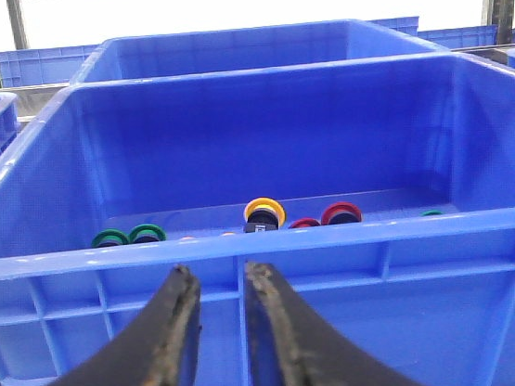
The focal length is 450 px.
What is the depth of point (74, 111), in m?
0.461
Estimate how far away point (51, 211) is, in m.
0.358
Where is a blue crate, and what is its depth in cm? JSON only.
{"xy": [194, 53], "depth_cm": 78.6}
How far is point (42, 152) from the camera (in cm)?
35.6
